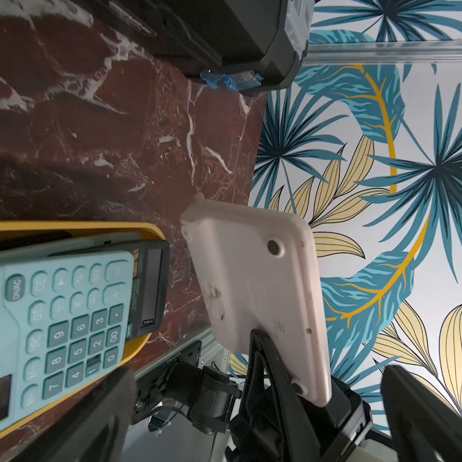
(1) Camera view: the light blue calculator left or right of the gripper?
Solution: left
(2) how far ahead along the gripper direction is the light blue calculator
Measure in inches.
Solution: around 2.9 inches
